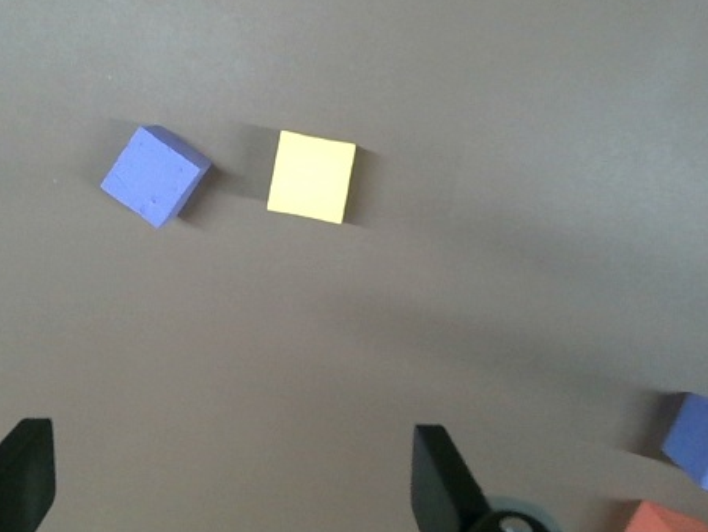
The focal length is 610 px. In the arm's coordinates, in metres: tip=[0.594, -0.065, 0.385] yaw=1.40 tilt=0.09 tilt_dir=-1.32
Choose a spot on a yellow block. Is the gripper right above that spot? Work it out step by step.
Yellow block: at (310, 180)
Spot straight below the gripper: (298, 239)
Error right in the picture ≈ 0.013 m
Error up in the picture ≈ 0.056 m
Picture right, in the arm's axes = (cos(yaw), sin(yaw)) = (cos(1.40), sin(1.40)) = (0.170, 0.985)
Picture up, in the arm's axes = (-sin(yaw), cos(yaw)) = (-0.985, 0.170)
Move = error right * picture right + error up * picture up = 0.013 * (0.170, 0.985) + 0.056 * (-0.985, 0.170) = (-0.053, 0.022) m
Goal = tip + move = (0.594, -0.065) + (-0.053, 0.022) = (0.541, -0.043) m
Length of the move = sqrt((-0.053)^2 + 0.022^2) = 0.057 m
Lined up (within 0.02 m)? 0.057 >= 0.02, so no
